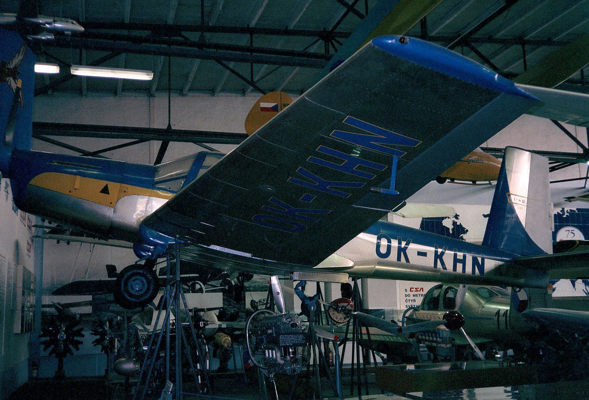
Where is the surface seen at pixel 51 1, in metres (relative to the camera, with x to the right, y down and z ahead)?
(-4.53, -3.70, 9.61)

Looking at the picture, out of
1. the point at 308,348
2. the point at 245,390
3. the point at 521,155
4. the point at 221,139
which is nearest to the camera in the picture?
the point at 308,348

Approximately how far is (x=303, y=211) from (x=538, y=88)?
2070 mm

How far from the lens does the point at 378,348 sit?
411 inches

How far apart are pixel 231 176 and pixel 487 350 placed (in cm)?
909

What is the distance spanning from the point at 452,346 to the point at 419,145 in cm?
666

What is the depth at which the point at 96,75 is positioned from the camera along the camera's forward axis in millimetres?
8614

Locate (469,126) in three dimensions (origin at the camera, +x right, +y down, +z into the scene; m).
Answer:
(0.97, -0.41, 2.78)

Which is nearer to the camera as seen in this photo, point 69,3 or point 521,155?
point 521,155

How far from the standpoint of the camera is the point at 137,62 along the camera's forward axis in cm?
1268

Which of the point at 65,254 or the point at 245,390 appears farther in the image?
the point at 65,254

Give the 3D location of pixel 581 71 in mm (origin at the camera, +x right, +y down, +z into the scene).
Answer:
(7507, -3376, 13141)

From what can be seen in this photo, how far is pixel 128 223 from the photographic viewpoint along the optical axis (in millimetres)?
5275

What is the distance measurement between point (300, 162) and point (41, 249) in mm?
12693

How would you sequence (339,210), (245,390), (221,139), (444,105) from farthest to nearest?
(221,139) > (245,390) > (339,210) > (444,105)

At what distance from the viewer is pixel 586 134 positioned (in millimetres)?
14856

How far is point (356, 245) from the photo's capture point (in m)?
5.99

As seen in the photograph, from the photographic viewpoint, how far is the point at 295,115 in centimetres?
282

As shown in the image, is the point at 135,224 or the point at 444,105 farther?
the point at 135,224

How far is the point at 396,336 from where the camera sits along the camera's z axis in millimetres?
10006

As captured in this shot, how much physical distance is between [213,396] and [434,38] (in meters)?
9.55

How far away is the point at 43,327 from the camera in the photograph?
12128mm

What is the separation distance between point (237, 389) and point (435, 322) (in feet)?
13.4
